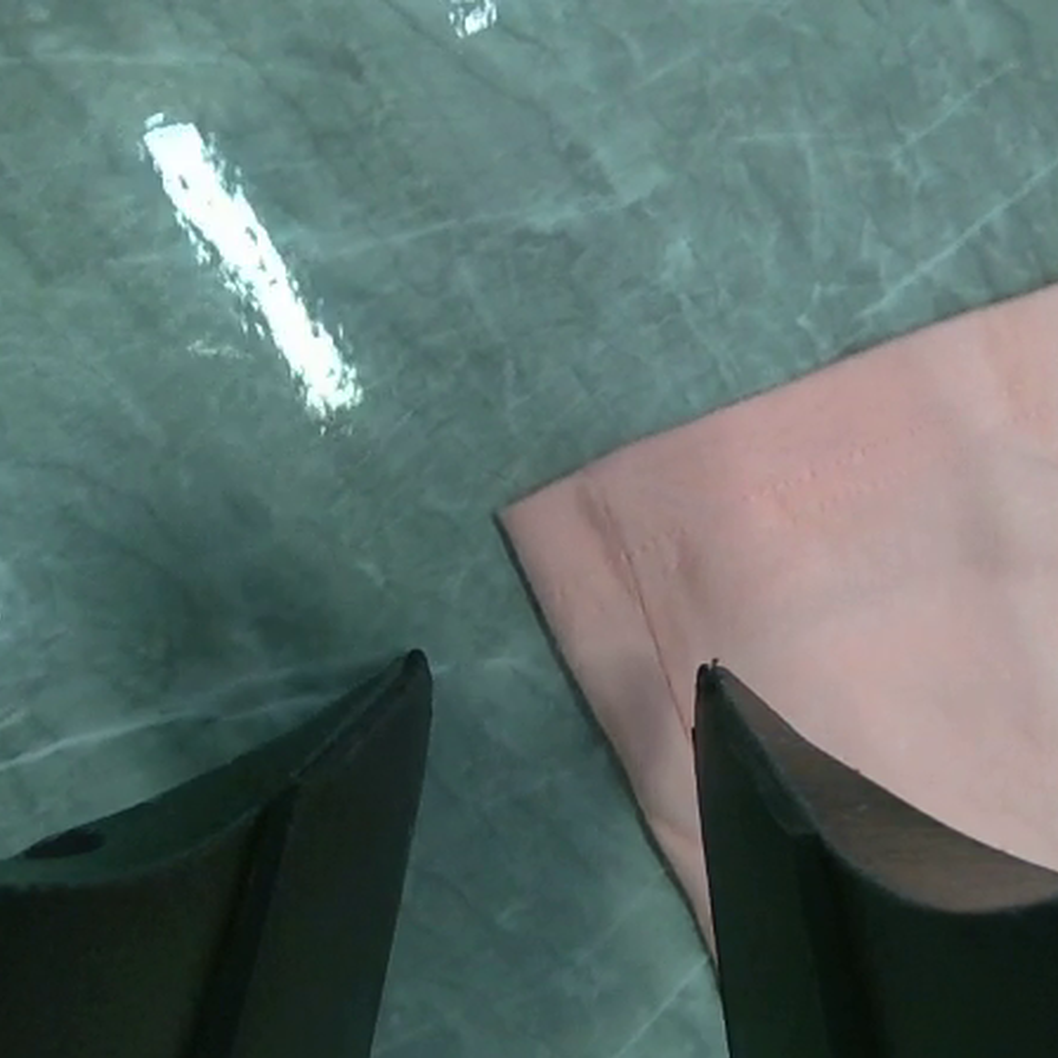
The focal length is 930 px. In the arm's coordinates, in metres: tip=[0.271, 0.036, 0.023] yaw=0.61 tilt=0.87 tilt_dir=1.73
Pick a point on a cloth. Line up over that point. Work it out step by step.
Cloth: at (1026, 553)
Going straight down, the gripper lands at: (526, 666)
Gap right in the image ≈ 0.119 m
Gap up in the image ≈ 0.015 m
Image right, in the arm's axes = (cos(yaw), sin(yaw)) = (cos(0.61), sin(0.61)) = (0.820, 0.573)
Image up, in the arm's axes = (-sin(yaw), cos(yaw)) = (-0.573, 0.820)
Move = gap right × image right + gap up × image up = 0.119 × (0.820, 0.573) + 0.015 × (-0.573, 0.820) = (0.089, 0.080) m
Goal = tip + move = (0.271, 0.036) + (0.089, 0.080) = (0.360, 0.116) m
Length of the move = √(0.089² + 0.080²) = 0.120 m
Lined up before moving (within 0.02 m)? 0.120 ≥ 0.02, so no
